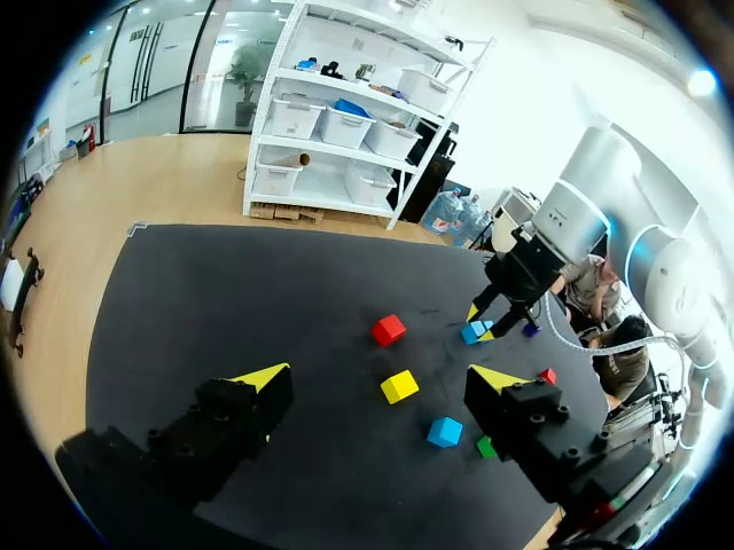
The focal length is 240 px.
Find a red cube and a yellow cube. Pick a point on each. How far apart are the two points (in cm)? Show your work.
Red cube: at (388, 329), depth ≈ 31.7 cm
Yellow cube: at (398, 386), depth ≈ 26.6 cm
Gap across the image ≈ 6.2 cm
Depth gap = 31.7 - 26.6 = 5.1 cm
Straight-line distance = √(gap across the image² + depth gap²) = √(6.2² + 5.1²) = 8.0 cm
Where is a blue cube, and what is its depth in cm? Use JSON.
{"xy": [444, 434], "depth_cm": 24.0}
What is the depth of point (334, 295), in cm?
35.8
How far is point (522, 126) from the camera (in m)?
1.897
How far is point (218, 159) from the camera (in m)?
1.713
